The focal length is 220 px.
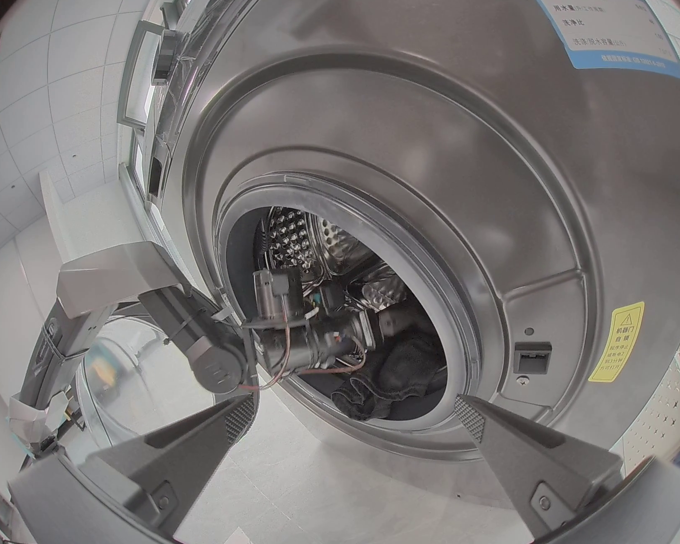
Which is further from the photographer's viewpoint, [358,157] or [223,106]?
[223,106]

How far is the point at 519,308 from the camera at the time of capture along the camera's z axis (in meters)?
0.09

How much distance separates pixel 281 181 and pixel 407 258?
9.5 cm

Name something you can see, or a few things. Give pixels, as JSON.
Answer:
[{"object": "white gridded ceiling", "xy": [56, 84]}]

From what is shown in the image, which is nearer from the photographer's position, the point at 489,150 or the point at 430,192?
the point at 489,150

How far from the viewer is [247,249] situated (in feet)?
0.90

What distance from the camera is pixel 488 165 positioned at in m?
0.07

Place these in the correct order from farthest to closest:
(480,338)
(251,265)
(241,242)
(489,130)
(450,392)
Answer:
(251,265) → (241,242) → (450,392) → (480,338) → (489,130)

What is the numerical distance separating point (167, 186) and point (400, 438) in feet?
1.59

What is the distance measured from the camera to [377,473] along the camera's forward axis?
398mm

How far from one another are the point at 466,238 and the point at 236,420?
0.14 m

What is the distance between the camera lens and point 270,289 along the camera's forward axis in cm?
21.5

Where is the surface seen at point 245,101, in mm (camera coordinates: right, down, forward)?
(-65, -118, 120)

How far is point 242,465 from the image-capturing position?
1.738 ft

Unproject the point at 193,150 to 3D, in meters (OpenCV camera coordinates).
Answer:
(-0.145, -0.122, 0.176)

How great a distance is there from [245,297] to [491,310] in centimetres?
30.6

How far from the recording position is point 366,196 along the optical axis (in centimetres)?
11.3

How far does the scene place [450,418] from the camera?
0.16 meters
